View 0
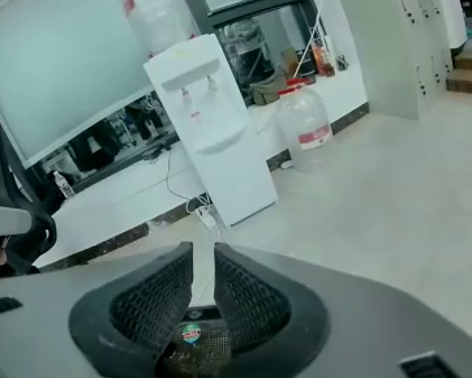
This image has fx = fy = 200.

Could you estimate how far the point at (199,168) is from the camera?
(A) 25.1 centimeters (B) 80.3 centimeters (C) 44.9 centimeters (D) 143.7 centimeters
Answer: (B)
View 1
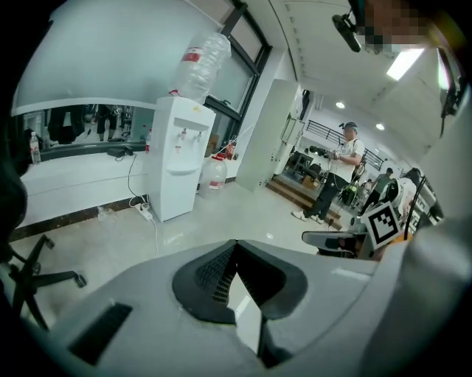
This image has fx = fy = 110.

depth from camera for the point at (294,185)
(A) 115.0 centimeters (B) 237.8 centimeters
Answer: (B)
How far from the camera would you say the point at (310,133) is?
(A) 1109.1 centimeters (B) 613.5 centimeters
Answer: (B)
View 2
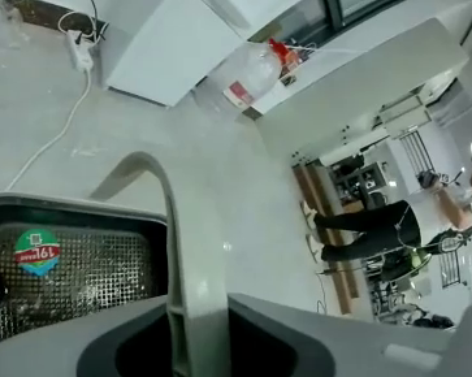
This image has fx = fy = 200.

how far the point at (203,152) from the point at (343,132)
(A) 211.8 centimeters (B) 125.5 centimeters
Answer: (B)
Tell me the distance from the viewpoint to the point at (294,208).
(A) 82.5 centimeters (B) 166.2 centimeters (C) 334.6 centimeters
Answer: (B)
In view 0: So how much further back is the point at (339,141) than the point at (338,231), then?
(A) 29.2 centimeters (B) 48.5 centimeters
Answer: (B)
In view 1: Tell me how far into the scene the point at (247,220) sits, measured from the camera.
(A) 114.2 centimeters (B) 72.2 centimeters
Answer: (A)
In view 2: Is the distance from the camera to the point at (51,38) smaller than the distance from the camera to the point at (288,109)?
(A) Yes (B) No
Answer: (A)
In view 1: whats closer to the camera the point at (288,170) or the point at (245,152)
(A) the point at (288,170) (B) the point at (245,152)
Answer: (B)
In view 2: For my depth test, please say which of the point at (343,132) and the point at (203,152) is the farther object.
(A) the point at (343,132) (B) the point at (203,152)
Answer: (A)
